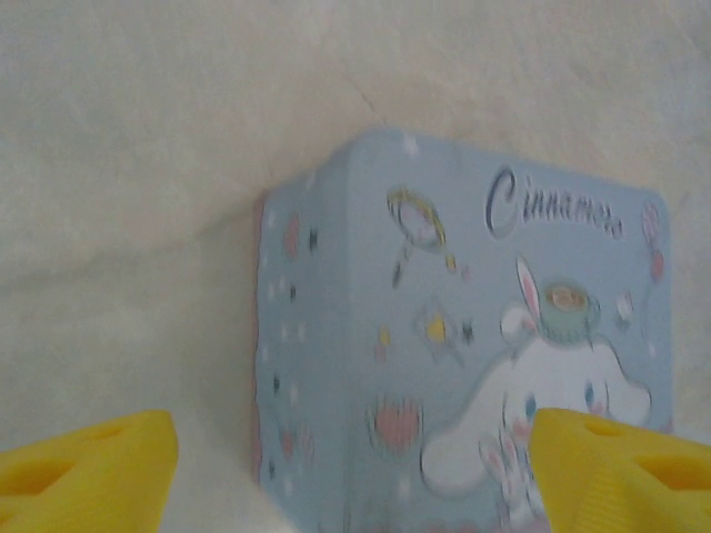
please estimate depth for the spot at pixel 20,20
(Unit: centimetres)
13.5

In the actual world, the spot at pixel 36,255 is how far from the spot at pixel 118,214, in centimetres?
2.7

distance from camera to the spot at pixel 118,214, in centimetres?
14.8

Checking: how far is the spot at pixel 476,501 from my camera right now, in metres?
0.129

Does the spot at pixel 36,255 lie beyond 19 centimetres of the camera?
No

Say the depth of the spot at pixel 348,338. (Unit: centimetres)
10.7

